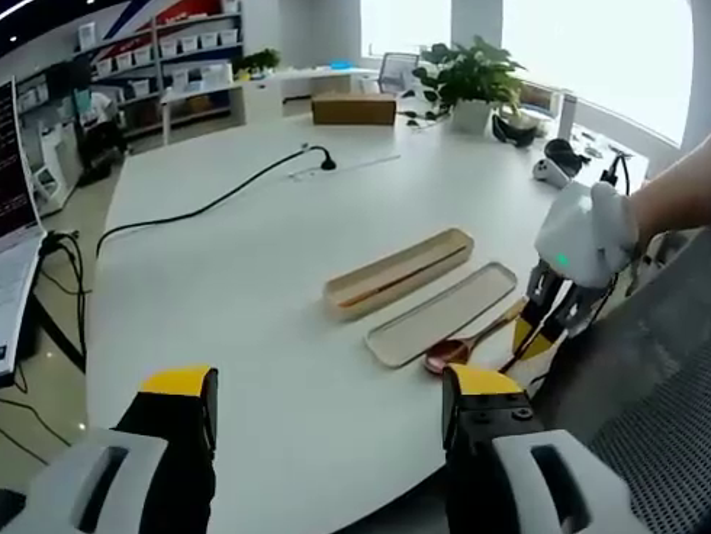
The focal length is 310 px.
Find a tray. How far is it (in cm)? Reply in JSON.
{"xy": [370, 288], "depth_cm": 37.4}
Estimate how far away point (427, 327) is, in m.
0.328
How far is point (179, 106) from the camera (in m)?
4.159
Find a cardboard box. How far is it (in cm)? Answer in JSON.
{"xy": [334, 109], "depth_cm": 100.7}
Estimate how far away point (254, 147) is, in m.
0.866
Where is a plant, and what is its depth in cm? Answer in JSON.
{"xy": [476, 73], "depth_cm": 87.3}
